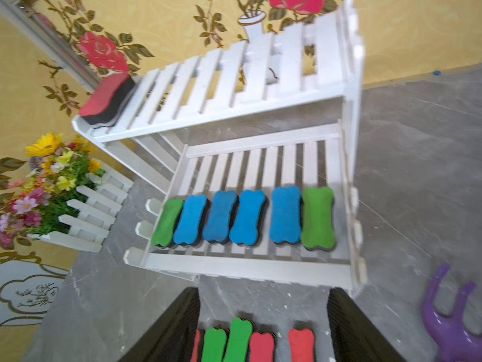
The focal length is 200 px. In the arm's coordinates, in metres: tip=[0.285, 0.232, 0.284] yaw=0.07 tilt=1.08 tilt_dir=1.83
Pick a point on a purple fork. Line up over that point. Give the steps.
Purple fork: at (465, 347)
Where the gripper would land: (317, 320)
Error right in the image ~ 0.173 m
Error up in the image ~ -0.027 m
Image right, in the arm's axes = (cos(yaw), sin(yaw)) = (cos(0.07), sin(0.07)) = (0.998, 0.070)
Image up, in the arm's axes = (-sin(yaw), cos(yaw)) = (-0.070, 0.998)
Move = error right * image right + error up * image up = 0.173 * (0.998, 0.070) + (-0.027) * (-0.070, 0.998) = (0.175, -0.015) m
Goal = tip + move = (0.285, 0.232) + (0.175, -0.015) = (0.460, 0.217) m
Length of the move = sqrt(0.175**2 + (-0.015)**2) = 0.176 m
Lined up to begin with (within 0.02 m)? 0.176 >= 0.02, so no
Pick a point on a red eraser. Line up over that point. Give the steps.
Red eraser: at (302, 338)
Where the gripper would land: (317, 320)
Error right in the image ~ -0.023 m
Error up in the image ~ -0.021 m
Image right, in the arm's axes = (cos(yaw), sin(yaw)) = (cos(0.07), sin(0.07)) = (0.998, 0.070)
Image up, in the arm's axes = (-sin(yaw), cos(yaw)) = (-0.070, 0.998)
Move = error right * image right + error up * image up = -0.023 * (0.998, 0.070) + (-0.021) * (-0.070, 0.998) = (-0.021, -0.023) m
Goal = tip + move = (0.285, 0.232) + (-0.021, -0.023) = (0.264, 0.209) m
Length of the move = sqrt((-0.021)**2 + (-0.023)**2) = 0.031 m
Lined up to begin with (within 0.02 m)? 0.031 >= 0.02, so no
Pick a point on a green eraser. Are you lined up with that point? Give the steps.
Green eraser: at (318, 236)
Where the gripper would land: (317, 320)
Error right in the image ~ 0.025 m
Error up in the image ~ 0.068 m
Image right, in the arm's axes = (cos(yaw), sin(yaw)) = (cos(0.07), sin(0.07)) = (0.998, 0.070)
Image up, in the arm's axes = (-sin(yaw), cos(yaw)) = (-0.070, 0.998)
Move = error right * image right + error up * image up = 0.025 * (0.998, 0.070) + 0.068 * (-0.070, 0.998) = (0.020, 0.070) m
Goal = tip + move = (0.285, 0.232) + (0.020, 0.070) = (0.305, 0.302) m
Length of the move = sqrt(0.020**2 + 0.070**2) = 0.073 m
Lined up (within 0.02 m)? 0.073 >= 0.02, so no
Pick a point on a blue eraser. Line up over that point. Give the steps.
Blue eraser: at (286, 196)
Where the gripper would land: (317, 320)
Error right in the image ~ -0.007 m
Error up in the image ~ 0.122 m
Image right, in the arm's axes = (cos(yaw), sin(yaw)) = (cos(0.07), sin(0.07)) = (0.998, 0.070)
Image up, in the arm's axes = (-sin(yaw), cos(yaw)) = (-0.070, 0.998)
Move = error right * image right + error up * image up = -0.007 * (0.998, 0.070) + 0.122 * (-0.070, 0.998) = (-0.016, 0.121) m
Goal = tip + move = (0.285, 0.232) + (-0.016, 0.121) = (0.269, 0.353) m
Length of the move = sqrt((-0.016)**2 + 0.121**2) = 0.122 m
Lined up to begin with (within 0.02 m)? 0.122 >= 0.02, so no
